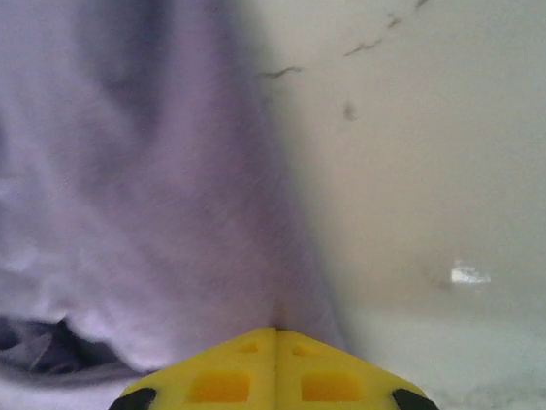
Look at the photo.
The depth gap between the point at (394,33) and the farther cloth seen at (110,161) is 0.036 m.
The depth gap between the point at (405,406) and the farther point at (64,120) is 0.051 m.
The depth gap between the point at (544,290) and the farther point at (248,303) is 0.025 m.
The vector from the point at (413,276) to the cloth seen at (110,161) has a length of 0.088 m.
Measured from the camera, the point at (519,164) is 0.074 m away.
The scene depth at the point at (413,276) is 0.091 m.
